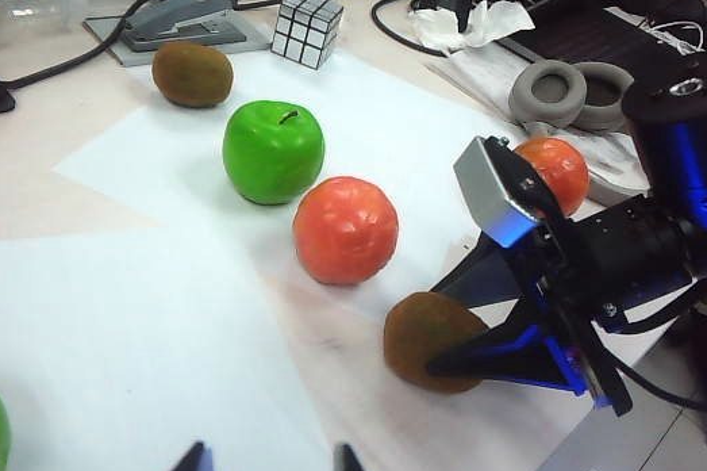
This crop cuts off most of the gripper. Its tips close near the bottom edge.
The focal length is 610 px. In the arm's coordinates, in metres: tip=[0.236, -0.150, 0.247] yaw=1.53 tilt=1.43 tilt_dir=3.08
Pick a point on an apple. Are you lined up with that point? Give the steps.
Apple: at (273, 138)
Going straight down, the gripper lands: below the picture
Error right in the picture ≈ -0.010 m
Error up in the picture ≈ 0.336 m
Picture right, in the arm's axes = (cos(yaw), sin(yaw)) = (cos(1.53), sin(1.53)) = (0.041, 0.999)
Picture up, in the arm's axes = (-sin(yaw), cos(yaw)) = (-0.999, 0.041)
Move = error right * picture right + error up * picture up = -0.010 * (0.041, 0.999) + 0.336 * (-0.999, 0.041) = (-0.336, 0.004) m
New position = tip + move = (0.236, -0.150) + (-0.336, 0.004) = (-0.100, -0.146) m
Distance to move = sqrt((-0.336)^2 + 0.004^2) = 0.336 m
Lined up (within 0.02 m)? 0.336 >= 0.02, so no
